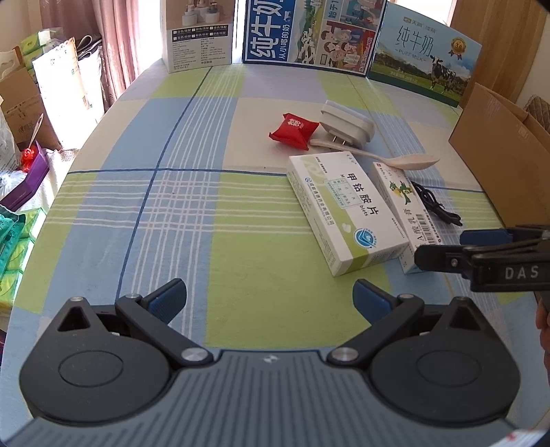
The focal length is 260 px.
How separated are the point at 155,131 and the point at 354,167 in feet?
0.806

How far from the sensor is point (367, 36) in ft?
1.355

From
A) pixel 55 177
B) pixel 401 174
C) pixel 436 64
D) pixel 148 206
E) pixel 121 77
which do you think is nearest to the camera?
pixel 148 206

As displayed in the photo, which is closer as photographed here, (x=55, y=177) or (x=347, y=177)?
(x=347, y=177)

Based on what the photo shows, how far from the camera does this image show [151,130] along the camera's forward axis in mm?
296

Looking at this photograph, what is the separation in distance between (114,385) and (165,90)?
17.29 inches

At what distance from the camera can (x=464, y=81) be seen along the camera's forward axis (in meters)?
0.432

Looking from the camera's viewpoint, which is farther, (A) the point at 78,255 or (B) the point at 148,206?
(B) the point at 148,206

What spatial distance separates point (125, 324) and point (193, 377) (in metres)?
0.046

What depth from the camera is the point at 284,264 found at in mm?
201

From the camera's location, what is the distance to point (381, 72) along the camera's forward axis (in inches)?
18.75

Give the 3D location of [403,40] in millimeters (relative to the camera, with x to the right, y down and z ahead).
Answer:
(290, -388, 402)

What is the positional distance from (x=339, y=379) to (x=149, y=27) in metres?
1.614

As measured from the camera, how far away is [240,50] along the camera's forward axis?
44.1 cm

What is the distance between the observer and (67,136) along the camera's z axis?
771 millimetres

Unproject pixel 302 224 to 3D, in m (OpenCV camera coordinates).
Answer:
(0.029, 0.005, 0.228)

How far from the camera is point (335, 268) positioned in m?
0.188

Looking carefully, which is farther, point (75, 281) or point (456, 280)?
point (456, 280)

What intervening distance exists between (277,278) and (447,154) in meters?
0.356

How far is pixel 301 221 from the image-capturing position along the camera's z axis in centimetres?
23.0

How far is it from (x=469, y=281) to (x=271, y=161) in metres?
0.252

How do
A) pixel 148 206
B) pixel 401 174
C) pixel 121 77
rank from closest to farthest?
pixel 148 206, pixel 401 174, pixel 121 77

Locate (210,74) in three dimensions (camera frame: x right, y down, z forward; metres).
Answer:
(-0.112, -0.272, 0.419)
